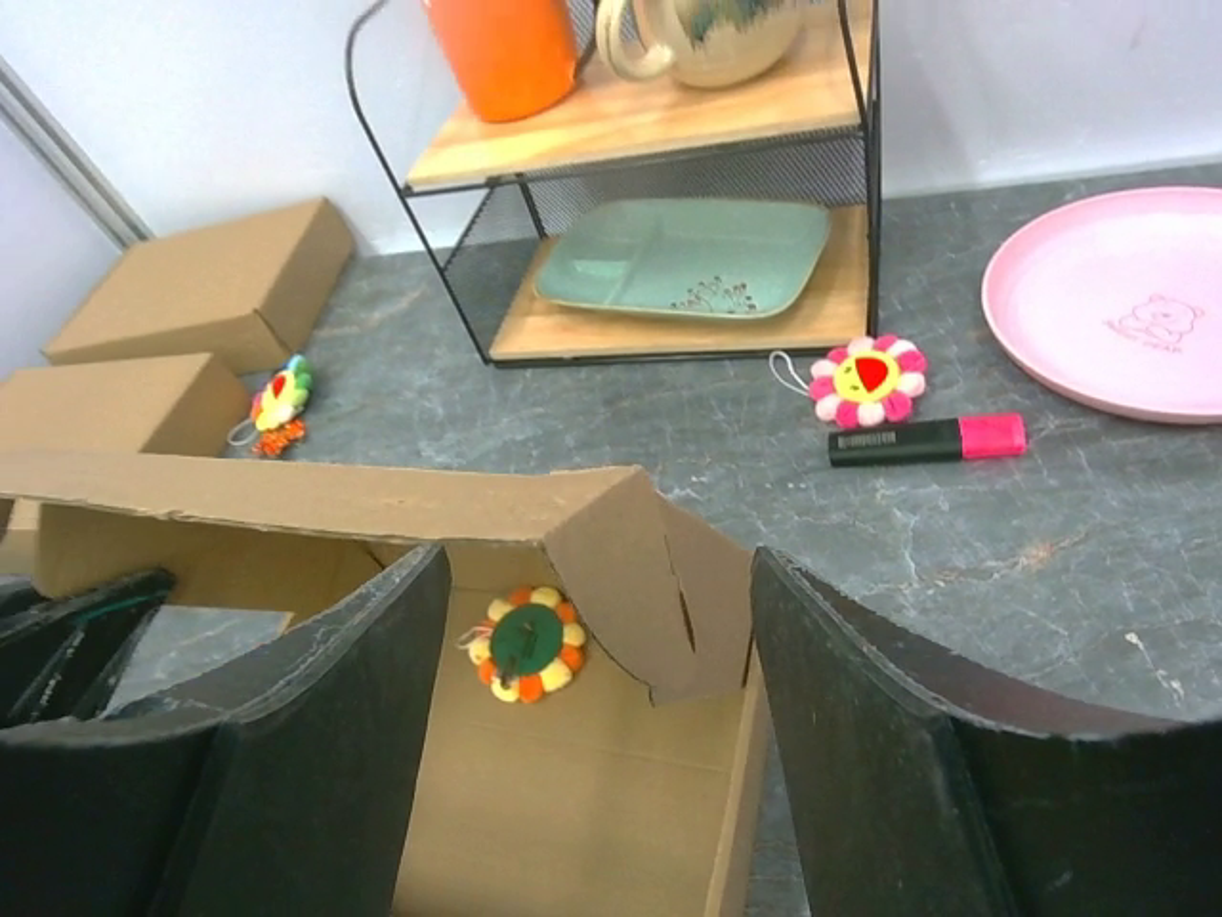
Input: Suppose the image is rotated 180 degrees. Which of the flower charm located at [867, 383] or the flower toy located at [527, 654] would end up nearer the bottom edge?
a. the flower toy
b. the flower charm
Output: b
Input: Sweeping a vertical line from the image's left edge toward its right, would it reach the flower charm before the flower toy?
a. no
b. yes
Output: a
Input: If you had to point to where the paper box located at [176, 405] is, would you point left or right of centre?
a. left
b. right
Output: a
